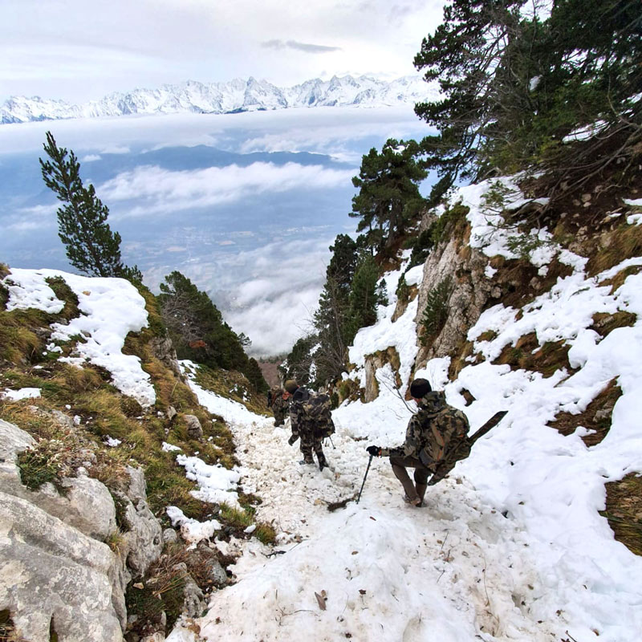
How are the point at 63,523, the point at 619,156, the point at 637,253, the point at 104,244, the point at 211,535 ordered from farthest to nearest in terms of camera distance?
the point at 104,244 > the point at 619,156 > the point at 637,253 > the point at 211,535 > the point at 63,523

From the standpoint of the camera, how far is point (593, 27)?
31.0 ft

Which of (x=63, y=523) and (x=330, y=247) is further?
(x=330, y=247)

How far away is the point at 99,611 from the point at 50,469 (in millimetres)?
1596

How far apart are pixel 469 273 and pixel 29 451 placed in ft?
42.0

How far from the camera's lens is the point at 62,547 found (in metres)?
3.15

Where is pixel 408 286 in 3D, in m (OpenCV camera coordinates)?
(5.53, -2.16, 20.58)

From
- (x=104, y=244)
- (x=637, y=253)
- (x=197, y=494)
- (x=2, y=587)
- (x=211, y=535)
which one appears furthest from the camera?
(x=104, y=244)

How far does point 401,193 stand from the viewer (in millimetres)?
33156

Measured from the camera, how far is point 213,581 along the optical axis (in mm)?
4266

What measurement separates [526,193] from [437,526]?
37.3 ft

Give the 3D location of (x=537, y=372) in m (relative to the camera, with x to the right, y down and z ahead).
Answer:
(5.08, 1.22, 7.62)

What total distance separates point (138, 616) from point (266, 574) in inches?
60.3

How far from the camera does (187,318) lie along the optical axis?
31.6 meters

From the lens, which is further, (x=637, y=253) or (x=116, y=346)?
(x=116, y=346)

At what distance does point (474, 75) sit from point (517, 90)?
3.14 m

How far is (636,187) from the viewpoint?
30.5ft

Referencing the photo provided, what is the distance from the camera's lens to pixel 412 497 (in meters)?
5.75

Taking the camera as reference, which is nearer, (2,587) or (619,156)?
(2,587)

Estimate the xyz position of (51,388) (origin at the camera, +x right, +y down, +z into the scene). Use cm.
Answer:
(-626, 158, 754)

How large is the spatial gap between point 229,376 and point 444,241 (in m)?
28.2

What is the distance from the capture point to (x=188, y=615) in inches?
143

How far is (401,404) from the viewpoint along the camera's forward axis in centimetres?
1186
